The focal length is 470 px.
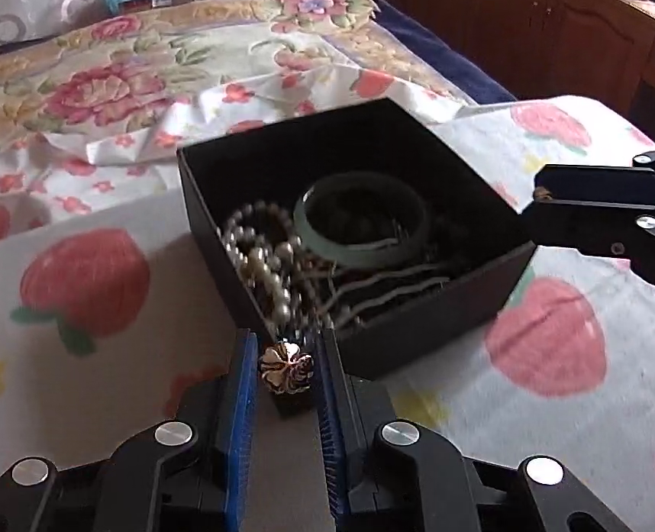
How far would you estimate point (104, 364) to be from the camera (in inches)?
7.86

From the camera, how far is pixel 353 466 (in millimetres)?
77

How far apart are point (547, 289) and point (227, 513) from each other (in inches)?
9.06

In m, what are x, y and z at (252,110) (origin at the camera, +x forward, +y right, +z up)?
(0.825, -0.137, 0.287)

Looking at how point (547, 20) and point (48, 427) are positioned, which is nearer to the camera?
point (48, 427)

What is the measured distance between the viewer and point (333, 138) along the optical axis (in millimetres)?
253

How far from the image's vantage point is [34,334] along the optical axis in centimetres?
20.3

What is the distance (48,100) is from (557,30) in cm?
143.0

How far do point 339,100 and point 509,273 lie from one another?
2.185 feet

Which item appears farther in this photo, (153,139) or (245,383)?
(153,139)

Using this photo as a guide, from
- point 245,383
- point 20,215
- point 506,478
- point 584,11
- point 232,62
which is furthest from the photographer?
point 584,11

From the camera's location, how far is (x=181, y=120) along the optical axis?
77.4 centimetres

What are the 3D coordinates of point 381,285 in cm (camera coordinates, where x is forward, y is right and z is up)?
(21.9, 2.5, -0.9)

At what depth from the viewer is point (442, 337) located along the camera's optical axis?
0.210 m

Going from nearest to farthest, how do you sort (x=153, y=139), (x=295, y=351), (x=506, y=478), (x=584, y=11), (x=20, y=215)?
(x=506, y=478) < (x=295, y=351) < (x=20, y=215) < (x=153, y=139) < (x=584, y=11)

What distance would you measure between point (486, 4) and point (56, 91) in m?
1.395

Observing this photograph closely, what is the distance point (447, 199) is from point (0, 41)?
199.9 centimetres

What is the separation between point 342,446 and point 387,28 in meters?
1.243

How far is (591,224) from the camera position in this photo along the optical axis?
145mm

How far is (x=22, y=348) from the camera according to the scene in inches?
7.77

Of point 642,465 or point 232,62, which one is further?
point 232,62

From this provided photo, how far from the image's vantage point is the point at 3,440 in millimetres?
166

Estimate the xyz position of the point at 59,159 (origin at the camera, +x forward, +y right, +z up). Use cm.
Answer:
(68.4, -45.1, 17.4)
